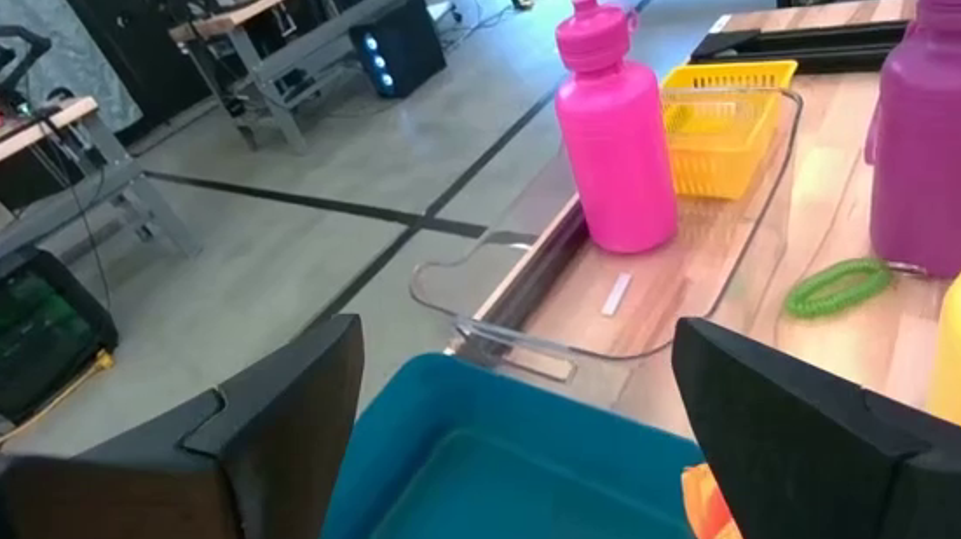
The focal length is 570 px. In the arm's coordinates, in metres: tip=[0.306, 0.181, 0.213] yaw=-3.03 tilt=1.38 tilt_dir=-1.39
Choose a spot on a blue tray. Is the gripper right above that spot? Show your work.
Blue tray: pixel (492, 466)
Going straight down, the gripper lands: below the image
Gap right in the image ≈ -0.074 m
Gap up in the image ≈ 0.140 m
Image right, in the arm's axes = (cos(yaw), sin(yaw)) = (cos(-3.03), sin(-3.03)) = (-0.994, -0.111)
Image up, in the arm's axes = (-sin(yaw), cos(yaw)) = (0.111, -0.994)
Move = gap right × image right + gap up × image up = -0.074 × (-0.994, -0.111) + 0.140 × (0.111, -0.994) = (0.089, -0.131) m
Target = tip + move = (0.306, 0.181) + (0.089, -0.131) = (0.395, 0.050) m
Distance to move = √(0.089² + (-0.131)²) = 0.158 m
Lined up (within 0.02 m)? 0.158 ≥ 0.02, so no
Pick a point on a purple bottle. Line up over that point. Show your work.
Purple bottle: pixel (949, 126)
Going straight down, the gripper lands: below the image
Gap right in the image ≈ 0.214 m
Gap up in the image ≈ 0.196 m
Image right, in the arm's axes = (cos(yaw), sin(yaw)) = (cos(-3.03), sin(-3.03)) = (-0.994, -0.111)
Image up, in the arm's axes = (-sin(yaw), cos(yaw)) = (0.111, -0.994)
Move = gap right × image right + gap up × image up = 0.214 × (-0.994, -0.111) + 0.196 × (0.111, -0.994) = (-0.191, -0.219) m
Target = tip + move = (0.306, 0.181) + (-0.191, -0.219) = (0.115, -0.038) m
Distance to move = √((-0.191)² + (-0.219)²) = 0.291 m
Already lined up (within 0.02 m)? 0.291 ≥ 0.02, so no
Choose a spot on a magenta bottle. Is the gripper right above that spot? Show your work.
Magenta bottle: pixel (607, 100)
Going straight down, the gripper lands: below the image
Gap right in the image ≈ 0.059 m
Gap up in the image ≈ 0.284 m
Image right, in the arm's axes = (cos(yaw), sin(yaw)) = (cos(-3.03), sin(-3.03)) = (-0.994, -0.111)
Image up, in the arm's axes = (-sin(yaw), cos(yaw)) = (0.111, -0.994)
Move = gap right × image right + gap up × image up = 0.059 × (-0.994, -0.111) + 0.284 × (0.111, -0.994) = (-0.027, -0.289) m
Target = tip + move = (0.306, 0.181) + (-0.027, -0.289) = (0.279, -0.108) m
Distance to move = √((-0.027)² + (-0.289)²) = 0.290 m
Lined up (within 0.02 m)? 0.290 ≥ 0.02, so no
